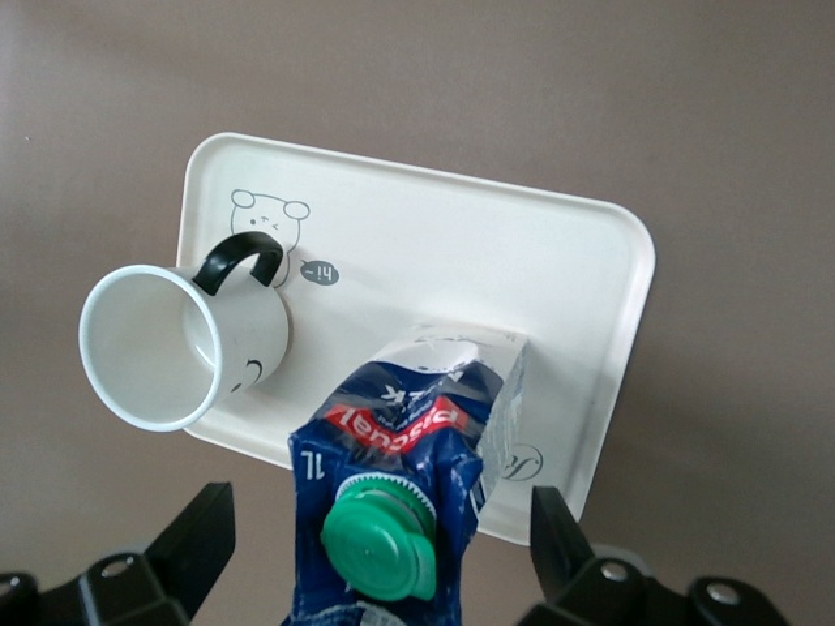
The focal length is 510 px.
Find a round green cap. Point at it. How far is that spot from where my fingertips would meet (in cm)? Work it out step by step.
Where the fingertips would meet: pixel (387, 498), depth ≈ 16.4 cm
Round green cap: pixel (379, 534), depth ≈ 13.2 cm
Forward = object depth − fingertip depth = 13.2 − 16.4 = -3.2 cm
Right of the fingertips ≈ 0.0 cm
Down from the fingertips ≈ -0.2 cm
Straight-line distance = √(forward² + right² + down²) = √((-3.2)² + 0.0² + (-0.2)²) = 3.2 cm
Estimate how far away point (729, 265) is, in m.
0.285
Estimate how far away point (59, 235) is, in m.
0.392
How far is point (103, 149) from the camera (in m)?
0.371
